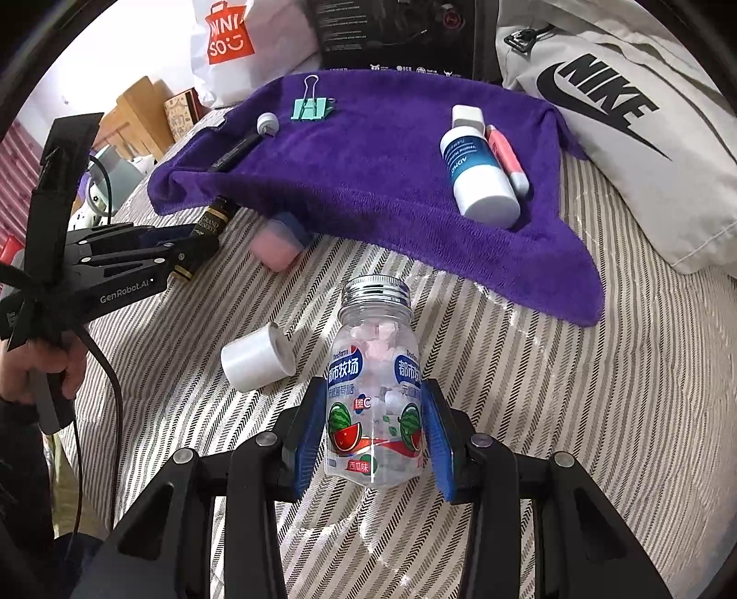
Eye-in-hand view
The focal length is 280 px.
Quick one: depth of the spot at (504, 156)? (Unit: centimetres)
17.0 centimeters
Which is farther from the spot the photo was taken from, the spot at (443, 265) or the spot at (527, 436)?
the spot at (443, 265)
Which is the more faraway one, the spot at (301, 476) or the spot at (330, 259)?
the spot at (330, 259)
